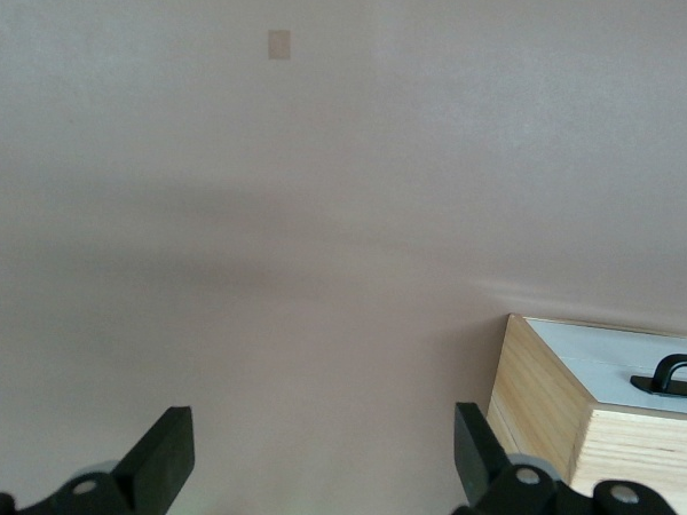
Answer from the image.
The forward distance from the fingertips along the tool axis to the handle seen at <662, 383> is 0.22 m.
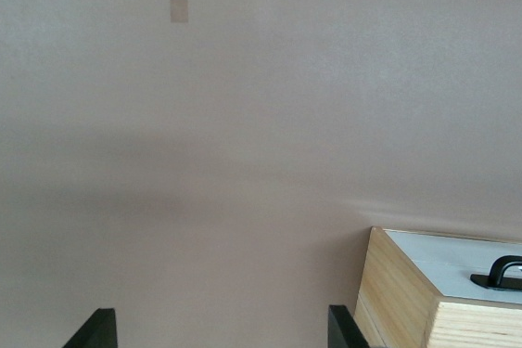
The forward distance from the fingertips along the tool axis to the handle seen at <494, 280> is 0.22 m.
